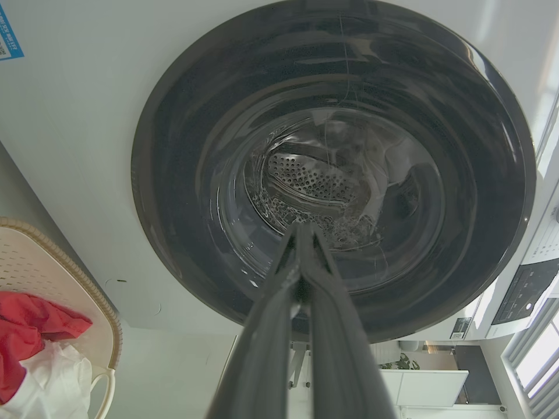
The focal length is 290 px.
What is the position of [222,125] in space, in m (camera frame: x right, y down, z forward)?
(-0.068, -0.100, 0.353)

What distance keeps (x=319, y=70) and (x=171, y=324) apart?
23.21 inches

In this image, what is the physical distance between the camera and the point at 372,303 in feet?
1.473

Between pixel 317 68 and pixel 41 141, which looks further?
pixel 41 141

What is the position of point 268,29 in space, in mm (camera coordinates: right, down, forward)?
(-10, -175, 283)

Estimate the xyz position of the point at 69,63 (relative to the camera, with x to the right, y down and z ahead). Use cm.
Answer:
(-24.4, -17.1, 34.3)

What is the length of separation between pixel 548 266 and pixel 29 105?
75.5 centimetres

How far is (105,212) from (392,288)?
48.6 centimetres

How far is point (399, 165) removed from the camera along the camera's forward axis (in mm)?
375

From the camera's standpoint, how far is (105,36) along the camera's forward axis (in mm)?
321

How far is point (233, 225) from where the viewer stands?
43.8 centimetres

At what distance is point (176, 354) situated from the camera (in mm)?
870

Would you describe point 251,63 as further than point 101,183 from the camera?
No

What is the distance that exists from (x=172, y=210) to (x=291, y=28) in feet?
0.910

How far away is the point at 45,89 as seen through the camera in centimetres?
36.7

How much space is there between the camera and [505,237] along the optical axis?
332 millimetres

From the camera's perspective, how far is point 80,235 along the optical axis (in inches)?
20.77

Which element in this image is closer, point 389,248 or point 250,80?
point 250,80

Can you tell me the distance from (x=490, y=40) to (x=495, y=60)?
0.78 inches

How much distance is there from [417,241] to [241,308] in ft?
0.989

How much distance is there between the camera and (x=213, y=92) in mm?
326
